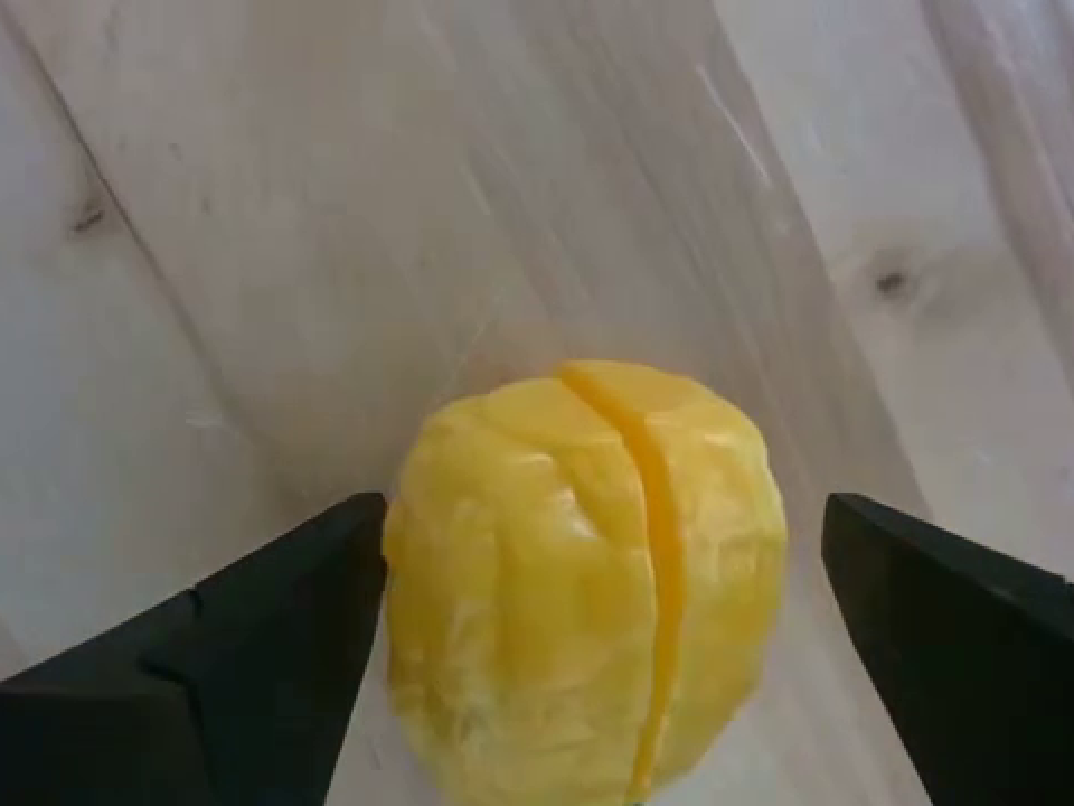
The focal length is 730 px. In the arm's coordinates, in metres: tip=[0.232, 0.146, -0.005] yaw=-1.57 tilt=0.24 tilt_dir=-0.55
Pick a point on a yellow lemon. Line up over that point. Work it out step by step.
Yellow lemon: at (585, 587)
Spot straight below the gripper: (629, 524)
Gap right in the image ≈ -0.011 m
Gap up in the image ≈ 0.002 m
Image right, in the arm's axes = (cos(yaw), sin(yaw)) = (cos(-1.57), sin(-1.57)) = (0.001, -1.000)
Image up, in the arm's axes = (-sin(yaw), cos(yaw)) = (1.000, 0.001)
Move = gap right × image right + gap up × image up = -0.011 × (0.001, -1.000) + 0.002 × (1.000, 0.001) = (0.002, 0.011) m
New position = tip + move = (0.232, 0.146) + (0.002, 0.011) = (0.234, 0.157) m
Length of the move = √(0.002² + 0.011²) = 0.011 m
Already lined up (within 0.02 m)? 0.011 < 0.02, so yes
